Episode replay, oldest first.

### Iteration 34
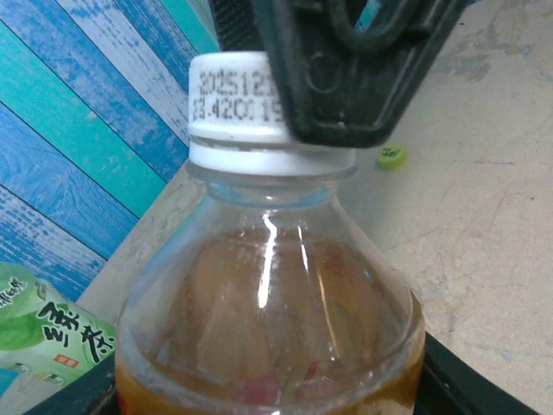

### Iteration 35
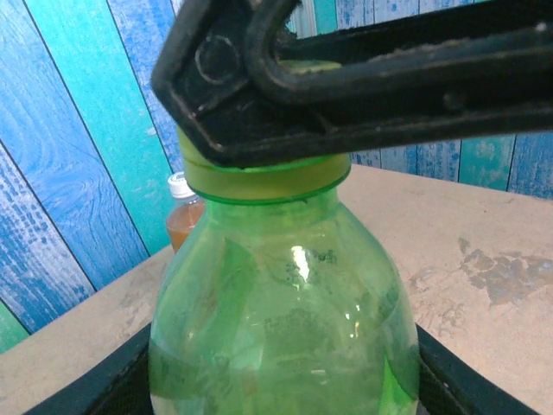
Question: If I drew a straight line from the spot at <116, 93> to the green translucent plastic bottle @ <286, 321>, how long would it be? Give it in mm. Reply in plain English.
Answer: Somewhere around 516 millimeters.

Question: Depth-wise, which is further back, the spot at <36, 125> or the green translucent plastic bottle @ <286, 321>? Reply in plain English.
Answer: I think the spot at <36, 125>.

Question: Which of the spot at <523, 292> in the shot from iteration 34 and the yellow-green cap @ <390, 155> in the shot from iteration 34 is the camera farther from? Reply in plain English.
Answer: The yellow-green cap @ <390, 155> in the shot from iteration 34, by depth.

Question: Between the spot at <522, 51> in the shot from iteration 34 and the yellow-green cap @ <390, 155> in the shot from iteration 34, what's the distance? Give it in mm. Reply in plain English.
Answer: Estimated: 197 millimeters.

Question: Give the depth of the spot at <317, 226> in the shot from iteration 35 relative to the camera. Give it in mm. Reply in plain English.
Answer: 65 millimeters, roughly.

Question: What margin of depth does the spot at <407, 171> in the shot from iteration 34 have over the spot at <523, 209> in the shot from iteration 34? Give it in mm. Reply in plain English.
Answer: by 92 millimeters

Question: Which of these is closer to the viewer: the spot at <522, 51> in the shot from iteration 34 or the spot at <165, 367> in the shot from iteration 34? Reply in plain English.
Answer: The spot at <165, 367> in the shot from iteration 34 is closest.

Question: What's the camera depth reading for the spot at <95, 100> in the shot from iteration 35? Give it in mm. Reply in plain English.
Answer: Roughly 463 millimeters from the viewpoint.

